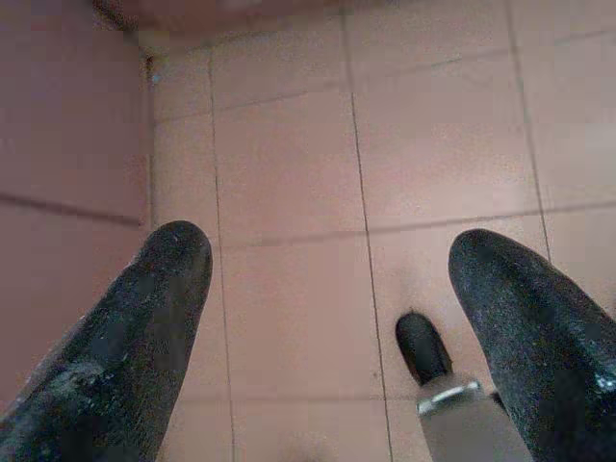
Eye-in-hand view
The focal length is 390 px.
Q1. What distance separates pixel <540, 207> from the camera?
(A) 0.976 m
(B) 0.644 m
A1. (B)

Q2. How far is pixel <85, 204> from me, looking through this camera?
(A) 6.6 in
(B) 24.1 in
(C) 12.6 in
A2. (B)

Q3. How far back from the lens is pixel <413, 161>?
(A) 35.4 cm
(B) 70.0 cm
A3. (B)

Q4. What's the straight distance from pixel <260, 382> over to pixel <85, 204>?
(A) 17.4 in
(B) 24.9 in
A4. (A)

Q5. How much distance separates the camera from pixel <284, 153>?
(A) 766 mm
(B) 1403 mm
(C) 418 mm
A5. (A)

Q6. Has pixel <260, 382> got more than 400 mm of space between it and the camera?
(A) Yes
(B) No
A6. (A)

